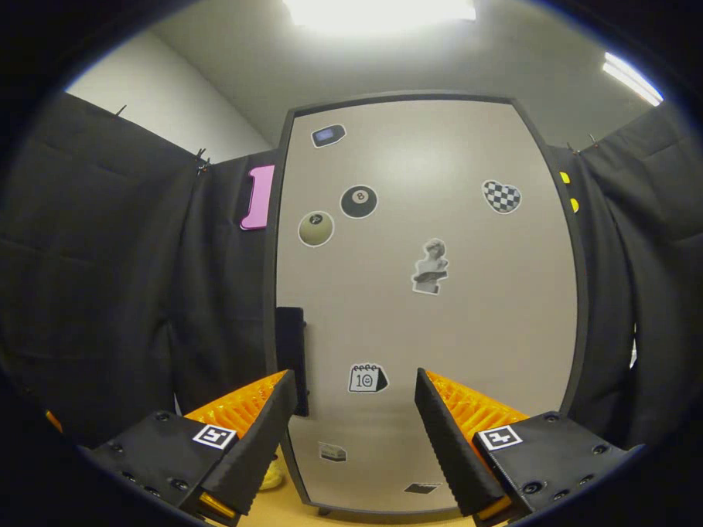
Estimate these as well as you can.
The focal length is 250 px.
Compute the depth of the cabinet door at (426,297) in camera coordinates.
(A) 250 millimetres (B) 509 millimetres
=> (A)
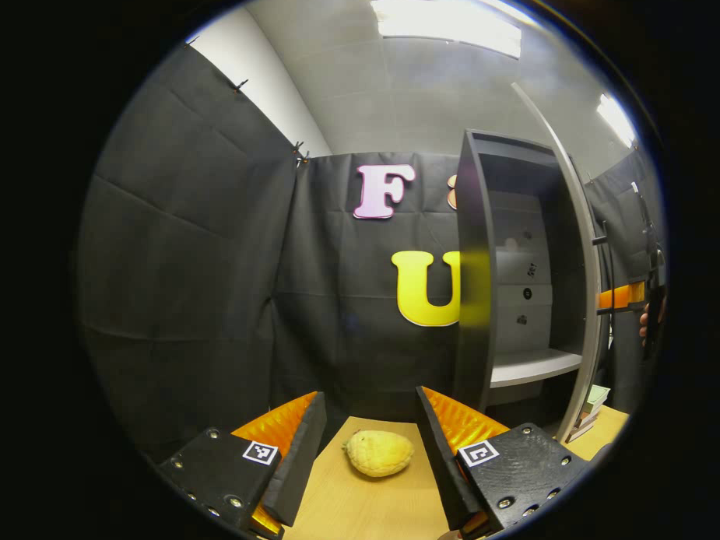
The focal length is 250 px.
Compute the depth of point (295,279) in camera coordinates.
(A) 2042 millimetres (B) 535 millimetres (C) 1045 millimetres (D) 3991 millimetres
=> (C)
